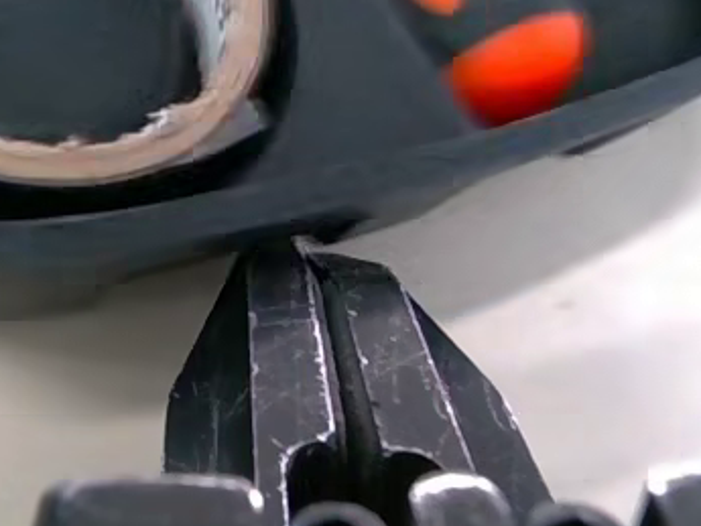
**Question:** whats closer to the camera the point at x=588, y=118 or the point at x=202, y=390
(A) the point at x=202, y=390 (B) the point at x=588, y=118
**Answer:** (A)

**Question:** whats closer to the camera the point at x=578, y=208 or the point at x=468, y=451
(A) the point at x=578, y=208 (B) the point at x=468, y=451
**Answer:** (B)

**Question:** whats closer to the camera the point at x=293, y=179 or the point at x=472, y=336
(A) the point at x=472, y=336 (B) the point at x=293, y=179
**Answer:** (B)

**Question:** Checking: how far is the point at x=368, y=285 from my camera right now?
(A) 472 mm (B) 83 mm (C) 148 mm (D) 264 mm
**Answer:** (B)

